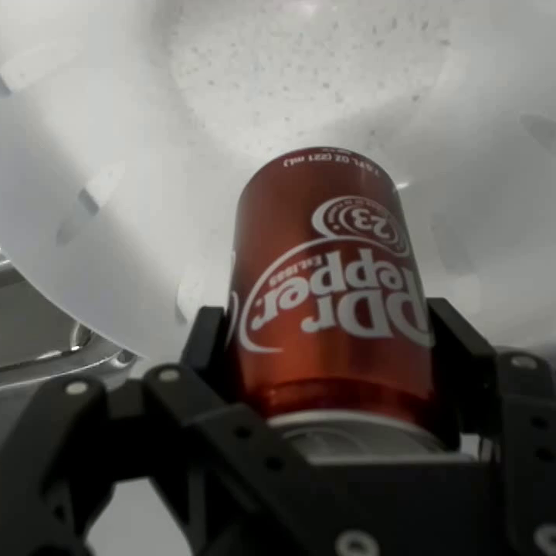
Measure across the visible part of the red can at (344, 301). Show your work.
True size ≈ 5.1 cm
Opposite edges: (229, 309), (423, 296)
Size in pixels = √((423 - 229)² + (309 - 296)²) = 194 px
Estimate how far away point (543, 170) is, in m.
0.228
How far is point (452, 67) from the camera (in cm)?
21.2
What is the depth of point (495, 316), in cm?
21.9
